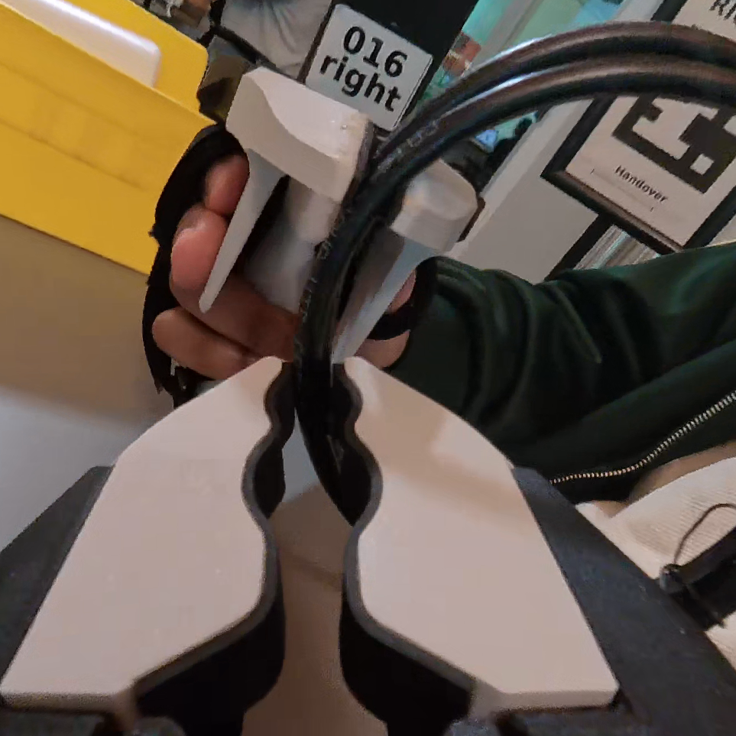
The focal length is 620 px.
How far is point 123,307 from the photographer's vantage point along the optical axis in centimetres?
33.2

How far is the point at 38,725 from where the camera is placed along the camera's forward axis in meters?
0.06

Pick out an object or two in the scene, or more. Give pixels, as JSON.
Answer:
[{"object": "framed marker sign", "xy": [701, 120]}]

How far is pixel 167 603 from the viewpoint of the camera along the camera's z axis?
7.0cm

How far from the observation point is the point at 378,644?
0.221 feet

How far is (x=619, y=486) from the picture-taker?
37.9cm

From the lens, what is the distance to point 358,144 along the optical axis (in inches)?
4.59
